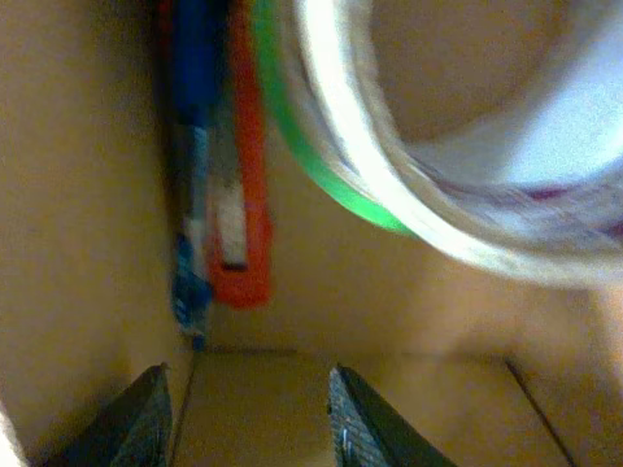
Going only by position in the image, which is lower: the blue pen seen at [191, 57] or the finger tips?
the finger tips
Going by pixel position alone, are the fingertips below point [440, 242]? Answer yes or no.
yes
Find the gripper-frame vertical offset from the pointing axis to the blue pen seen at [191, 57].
2.6 inches up
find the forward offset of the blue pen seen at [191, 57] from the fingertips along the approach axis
about 1.8 inches
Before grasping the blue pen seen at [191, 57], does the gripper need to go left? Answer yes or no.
yes
